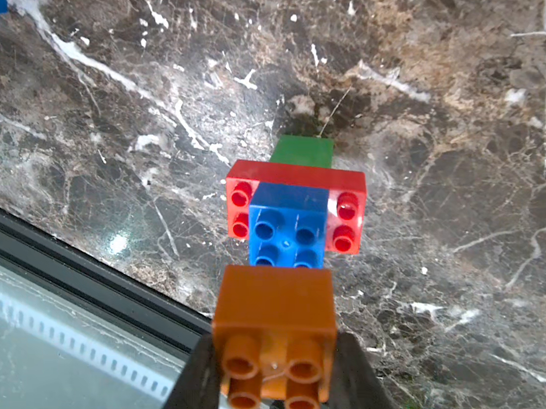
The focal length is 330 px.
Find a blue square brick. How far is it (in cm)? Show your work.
Pixel: (286, 209)
Endpoints: (249, 223), (325, 227)
Apparent span = √((325 − 249)² + (227 − 223)²) = 76 px
Real span ≈ 3.1 cm
Depth = focal length × real span ÷ apparent span = 330 × 3.1 ÷ 76 = 13.5 cm
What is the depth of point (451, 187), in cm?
19.5
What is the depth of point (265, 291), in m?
0.092
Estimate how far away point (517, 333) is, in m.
0.227
